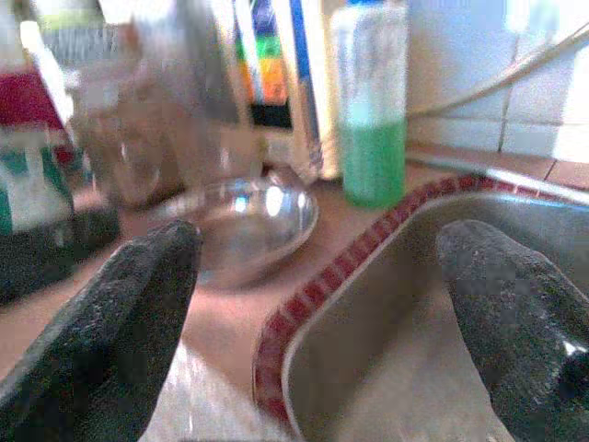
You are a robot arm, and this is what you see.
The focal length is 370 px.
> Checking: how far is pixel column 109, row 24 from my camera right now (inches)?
14
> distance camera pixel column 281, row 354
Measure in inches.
9
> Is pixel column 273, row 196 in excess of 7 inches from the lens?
yes
